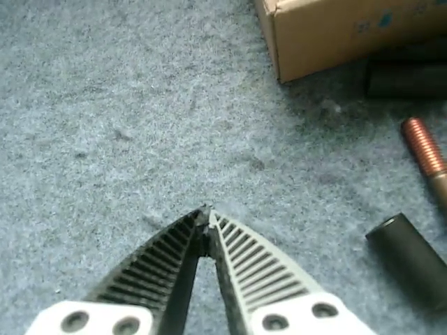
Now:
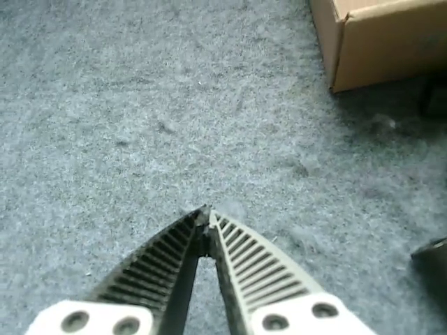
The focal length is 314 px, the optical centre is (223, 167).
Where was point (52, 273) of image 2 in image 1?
[21, 294]
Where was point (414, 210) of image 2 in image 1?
[366, 191]
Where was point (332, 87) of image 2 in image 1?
[279, 78]
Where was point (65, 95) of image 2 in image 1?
[19, 112]
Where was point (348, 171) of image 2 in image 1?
[302, 159]
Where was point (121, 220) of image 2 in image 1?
[85, 233]
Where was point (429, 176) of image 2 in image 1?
[378, 156]
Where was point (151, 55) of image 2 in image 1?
[102, 63]
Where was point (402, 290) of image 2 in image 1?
[361, 270]
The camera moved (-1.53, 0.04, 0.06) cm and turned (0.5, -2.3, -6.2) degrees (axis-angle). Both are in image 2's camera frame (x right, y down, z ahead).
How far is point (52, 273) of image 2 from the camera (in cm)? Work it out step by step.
In image 1: (21, 294)
Lens distortion: small
Without the rotation = (21, 294) rotated by (-0.5, 2.3, 6.2) degrees = (25, 273)
Disparity in x = 25 - 52 = -27 px
Pixels from centre = 25 - 223 = -198 px
Depth = (focal length * move right - pixels from centre * move ahead) / disparity = (314 * (-1.53) - (-198) * 0.06) / (-27) = (-480.42 - (-11.88)) / (-27) = -468.54 / (-27) = 17.4 cm
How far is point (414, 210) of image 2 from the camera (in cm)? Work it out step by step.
In image 1: (366, 191)
Lens distortion: small
Without the rotation = (366, 191) rotated by (-0.5, 2.3, 6.2) degrees = (378, 211)
Disparity in x = 378 - 414 = -36 px
Pixels from centre = 378 - 223 = 155 px
Depth = (focal length * move right - pixels from centre * move ahead) / disparity = (314 * (-1.53) - 155 * 0.06) / (-36) = (-480.42 - 9.3) / (-36) = -489.72 / (-36) = 13.6 cm
